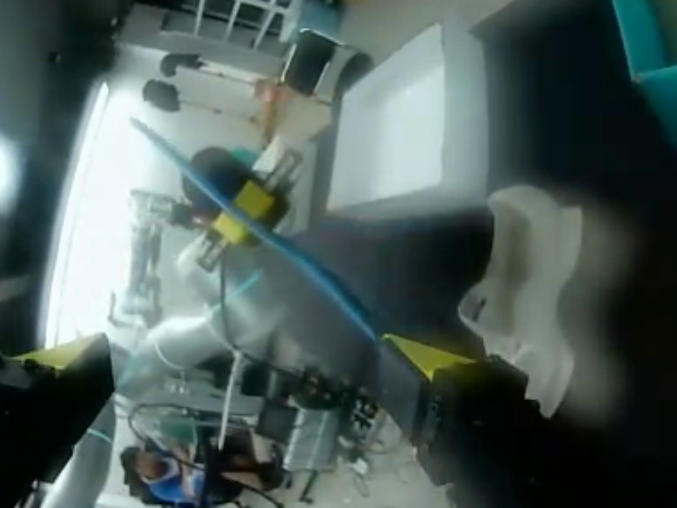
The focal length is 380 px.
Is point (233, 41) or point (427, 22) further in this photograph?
point (233, 41)

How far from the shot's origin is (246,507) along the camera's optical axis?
3.127 m

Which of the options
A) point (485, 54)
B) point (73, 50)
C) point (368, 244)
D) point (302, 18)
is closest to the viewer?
point (485, 54)

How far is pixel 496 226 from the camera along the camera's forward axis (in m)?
0.408

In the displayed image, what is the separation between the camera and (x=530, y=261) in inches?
14.69

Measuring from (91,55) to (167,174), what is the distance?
2.025 m

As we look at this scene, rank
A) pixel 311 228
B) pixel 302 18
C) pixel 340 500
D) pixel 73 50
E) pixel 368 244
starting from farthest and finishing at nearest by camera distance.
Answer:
1. pixel 73 50
2. pixel 302 18
3. pixel 340 500
4. pixel 311 228
5. pixel 368 244

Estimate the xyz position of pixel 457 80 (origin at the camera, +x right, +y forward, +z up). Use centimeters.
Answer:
(19.5, 51.4, 25.2)

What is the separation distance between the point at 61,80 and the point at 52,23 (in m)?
0.935

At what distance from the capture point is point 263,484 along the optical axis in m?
2.422

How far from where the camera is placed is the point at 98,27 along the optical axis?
3.590m

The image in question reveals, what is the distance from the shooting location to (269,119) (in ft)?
15.485

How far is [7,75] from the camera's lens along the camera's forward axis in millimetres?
2281

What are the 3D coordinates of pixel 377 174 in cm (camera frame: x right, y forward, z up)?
(9.1, 83.6, 17.5)

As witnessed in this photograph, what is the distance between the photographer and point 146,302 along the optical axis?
141.1cm

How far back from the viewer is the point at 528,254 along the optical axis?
1.230 feet

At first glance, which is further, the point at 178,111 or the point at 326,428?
the point at 178,111

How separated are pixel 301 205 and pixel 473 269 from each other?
2.511ft

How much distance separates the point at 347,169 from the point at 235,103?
429.8 centimetres

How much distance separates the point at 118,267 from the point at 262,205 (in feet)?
14.839

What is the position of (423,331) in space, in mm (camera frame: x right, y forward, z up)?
(147, 619, -131)

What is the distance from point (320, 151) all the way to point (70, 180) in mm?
4035

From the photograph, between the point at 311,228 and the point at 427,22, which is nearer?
the point at 311,228
